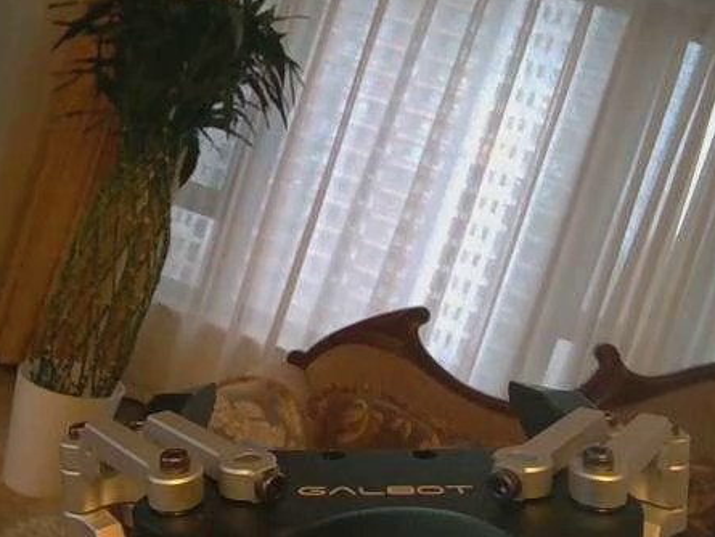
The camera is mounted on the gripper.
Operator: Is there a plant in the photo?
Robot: Yes, there is a tall leafy plant with woven stems.
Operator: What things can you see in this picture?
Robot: I can see a tall plant in a white pot, sheer white curtains over a window, a wood-trimmed sofa with a floral pattern, buildings outside, and a robot gripper.
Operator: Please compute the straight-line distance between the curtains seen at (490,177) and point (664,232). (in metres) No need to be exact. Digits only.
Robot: 0.7
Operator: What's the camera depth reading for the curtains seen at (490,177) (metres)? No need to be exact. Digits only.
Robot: 2.4
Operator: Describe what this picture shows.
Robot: A tilted view from a robot gripper shows a room with an ornate sofa and a tall potted plant in front of a window with sheer white curtains.
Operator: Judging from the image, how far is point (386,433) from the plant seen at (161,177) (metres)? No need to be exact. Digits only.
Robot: 1.0
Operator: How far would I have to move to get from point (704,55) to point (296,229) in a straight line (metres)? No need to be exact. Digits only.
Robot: 1.7
